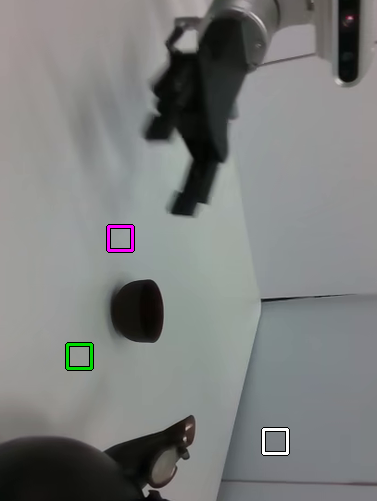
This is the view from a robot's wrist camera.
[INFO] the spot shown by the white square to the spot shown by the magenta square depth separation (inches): 10.2
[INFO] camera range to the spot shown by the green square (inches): 15.3
